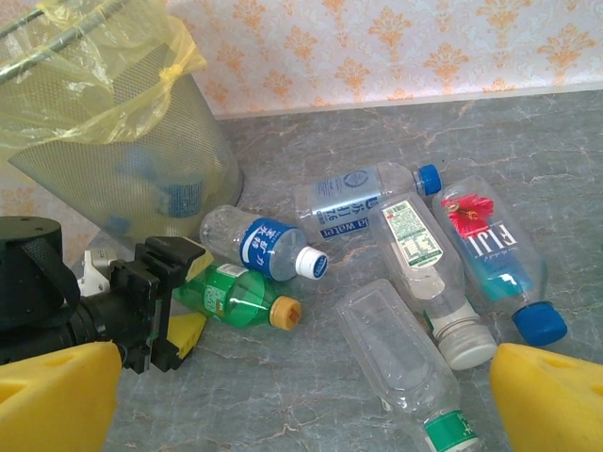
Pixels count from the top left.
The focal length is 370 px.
Q: Estimate depth: the yellow bag at (113, 141). Report lengths in cm. A rough figure will do. Reply in plain English.
A: The distance between the camera and the yellow bag at (113, 141) comes out to 36 cm.
Q: From the camera's point of view, which is nearer: pixel (148, 272) or the blue label at (264, 247)? Reply in plain English.
A: For pixel (148, 272) versus the blue label at (264, 247), closer to the camera is pixel (148, 272).
Q: Work out how far pixel (335, 403) is from the camera's viewpoint. Report lengths in cm. A rough figure will do. Reply in plain English.
A: From the viewpoint of this photo, pixel (335, 403) is 32 cm away.
